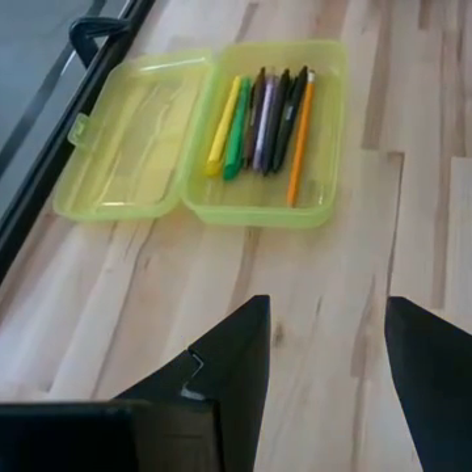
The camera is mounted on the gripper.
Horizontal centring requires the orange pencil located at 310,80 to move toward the left.
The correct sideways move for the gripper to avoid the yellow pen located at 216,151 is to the right.
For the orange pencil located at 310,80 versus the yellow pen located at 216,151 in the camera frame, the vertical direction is up.
